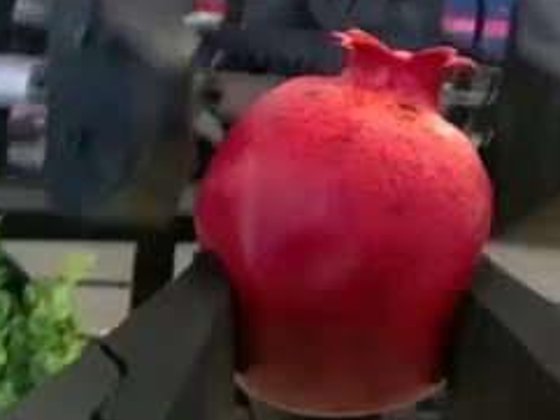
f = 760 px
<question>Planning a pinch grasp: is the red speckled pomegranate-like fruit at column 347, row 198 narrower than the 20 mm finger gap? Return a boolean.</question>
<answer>false</answer>
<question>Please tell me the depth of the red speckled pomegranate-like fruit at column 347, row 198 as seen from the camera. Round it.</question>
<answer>It's 9 cm away.</answer>
